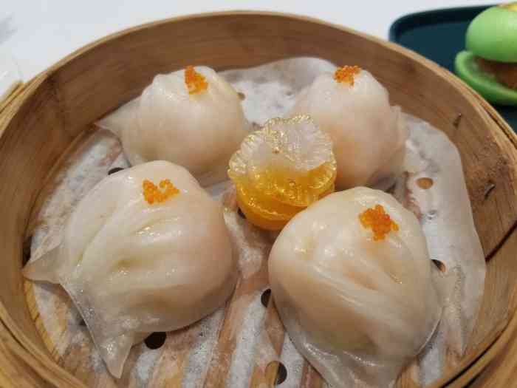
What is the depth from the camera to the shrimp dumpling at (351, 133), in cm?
15.0
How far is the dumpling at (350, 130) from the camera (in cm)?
15.0
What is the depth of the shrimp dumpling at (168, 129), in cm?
14.6
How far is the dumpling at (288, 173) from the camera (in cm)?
13.8
